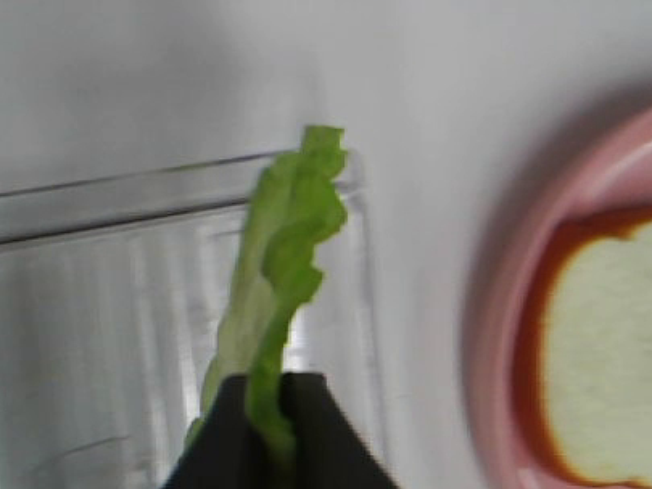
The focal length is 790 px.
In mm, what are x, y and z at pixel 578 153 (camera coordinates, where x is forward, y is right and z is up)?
(309, 95, 35)

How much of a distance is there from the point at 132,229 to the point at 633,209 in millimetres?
185

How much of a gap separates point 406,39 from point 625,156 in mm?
93

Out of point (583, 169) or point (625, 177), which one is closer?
point (583, 169)

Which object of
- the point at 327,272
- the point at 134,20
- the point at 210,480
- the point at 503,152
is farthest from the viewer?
the point at 503,152

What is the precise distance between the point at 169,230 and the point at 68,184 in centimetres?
3.5

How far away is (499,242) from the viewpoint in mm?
300

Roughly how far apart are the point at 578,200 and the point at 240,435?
0.230 metres

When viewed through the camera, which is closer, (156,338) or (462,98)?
(156,338)

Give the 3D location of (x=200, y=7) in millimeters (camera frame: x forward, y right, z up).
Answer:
(254, -41, 77)

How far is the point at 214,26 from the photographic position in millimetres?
256

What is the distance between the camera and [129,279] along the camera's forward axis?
25.3 centimetres

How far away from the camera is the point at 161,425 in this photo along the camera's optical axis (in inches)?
10.28

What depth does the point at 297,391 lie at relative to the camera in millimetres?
110

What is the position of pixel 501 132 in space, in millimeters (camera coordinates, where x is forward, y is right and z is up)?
(296, 64, 41)

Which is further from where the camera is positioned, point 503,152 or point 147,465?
point 503,152

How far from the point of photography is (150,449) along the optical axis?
10.25 inches

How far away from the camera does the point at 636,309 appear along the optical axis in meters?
0.293

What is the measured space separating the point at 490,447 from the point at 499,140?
111 mm

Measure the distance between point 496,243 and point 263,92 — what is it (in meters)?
0.104

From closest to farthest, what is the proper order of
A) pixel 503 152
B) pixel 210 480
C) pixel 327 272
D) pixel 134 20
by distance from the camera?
pixel 210 480 → pixel 134 20 → pixel 327 272 → pixel 503 152

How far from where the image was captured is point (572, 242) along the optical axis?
0.290 m

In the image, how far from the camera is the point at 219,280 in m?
0.263
